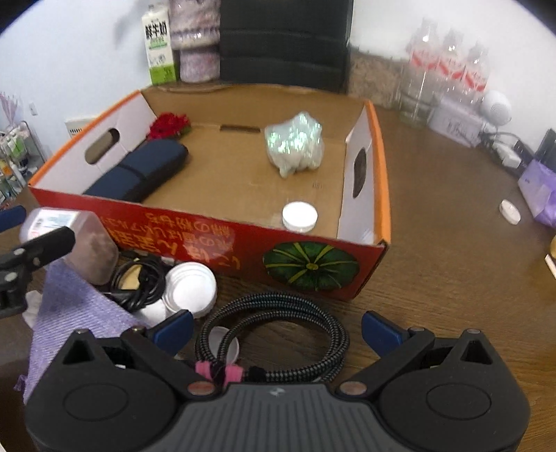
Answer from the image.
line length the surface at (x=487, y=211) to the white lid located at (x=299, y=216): 27 centimetres
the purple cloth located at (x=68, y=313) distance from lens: 13 centimetres
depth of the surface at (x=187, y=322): 12 centimetres
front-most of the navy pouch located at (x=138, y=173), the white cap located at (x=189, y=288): the white cap
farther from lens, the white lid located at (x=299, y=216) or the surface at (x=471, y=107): the surface at (x=471, y=107)
